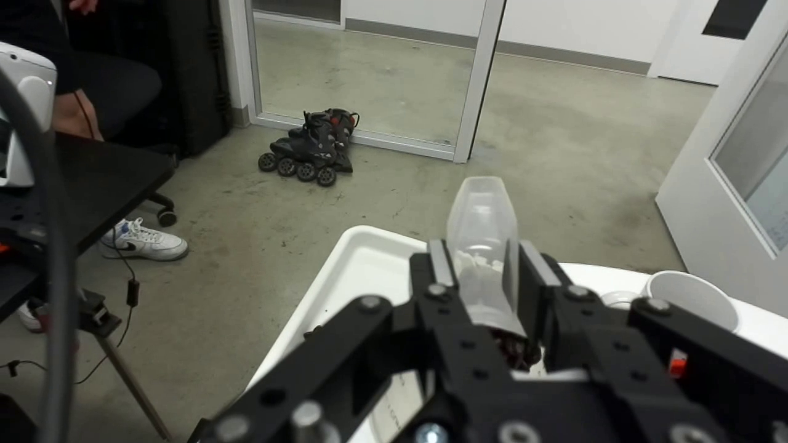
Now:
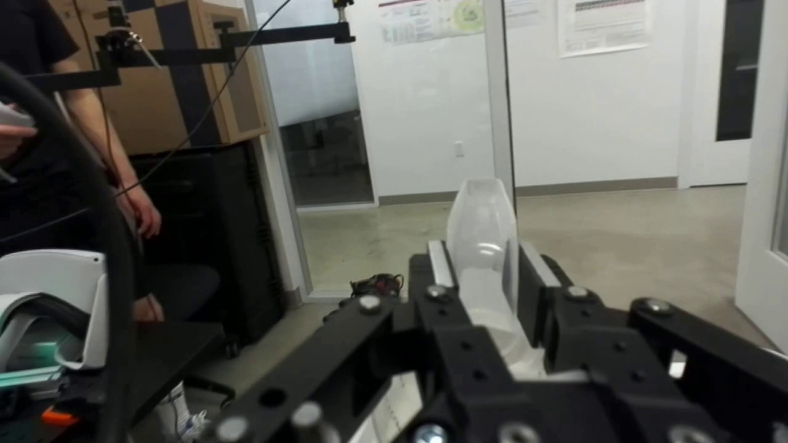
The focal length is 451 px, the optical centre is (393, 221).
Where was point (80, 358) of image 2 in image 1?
[3, 172]
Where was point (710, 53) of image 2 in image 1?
out of view
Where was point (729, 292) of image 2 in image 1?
[654, 188]
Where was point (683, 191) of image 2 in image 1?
[650, 79]
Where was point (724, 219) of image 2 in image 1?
[677, 117]
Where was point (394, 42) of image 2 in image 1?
out of view
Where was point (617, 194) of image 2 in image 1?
[588, 69]
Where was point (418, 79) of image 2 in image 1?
out of view
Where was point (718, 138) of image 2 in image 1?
[705, 30]
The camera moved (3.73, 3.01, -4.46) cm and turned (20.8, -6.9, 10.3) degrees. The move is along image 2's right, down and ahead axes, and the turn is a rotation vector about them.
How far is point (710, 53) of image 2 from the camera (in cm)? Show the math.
In image 1: out of view, so can't triangulate
Depth by eye ~ 279.1 cm
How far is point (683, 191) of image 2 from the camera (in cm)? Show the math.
In image 1: (650, 79)
Lens distortion: small
Corrected for the turn = (650, 79) rotated by (-20.8, 6.9, -10.3) degrees = (691, 194)
Shift in x = 691 - 683 = 8 px, too small to triangulate
Depth by eye ~ 327.6 cm
